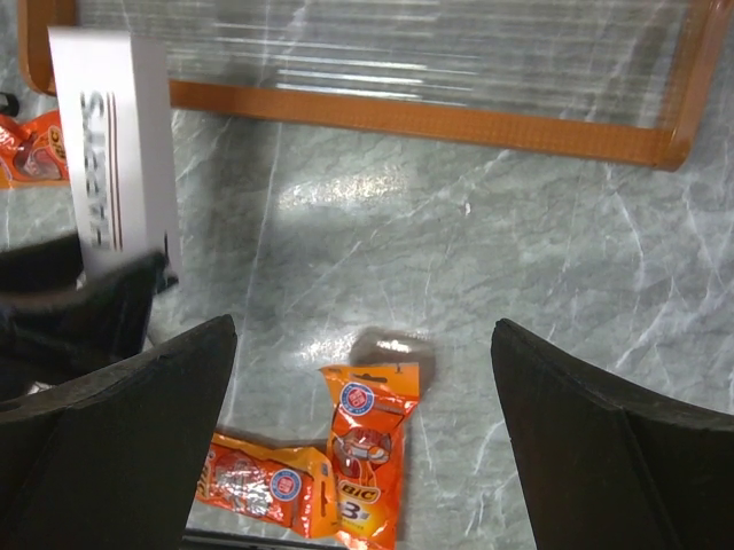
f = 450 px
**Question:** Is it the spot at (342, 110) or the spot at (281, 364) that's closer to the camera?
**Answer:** the spot at (342, 110)

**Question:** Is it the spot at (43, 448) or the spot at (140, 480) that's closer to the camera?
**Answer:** the spot at (43, 448)

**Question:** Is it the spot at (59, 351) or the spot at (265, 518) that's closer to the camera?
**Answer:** the spot at (59, 351)

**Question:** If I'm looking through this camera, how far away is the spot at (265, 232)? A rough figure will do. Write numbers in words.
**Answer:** fourteen inches

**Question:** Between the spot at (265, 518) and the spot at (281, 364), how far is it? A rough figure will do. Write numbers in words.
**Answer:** five inches

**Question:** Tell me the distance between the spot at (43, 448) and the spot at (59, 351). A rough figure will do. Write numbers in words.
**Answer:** eight inches

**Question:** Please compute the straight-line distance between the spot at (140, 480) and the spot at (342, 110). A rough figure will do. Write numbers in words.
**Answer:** ten inches

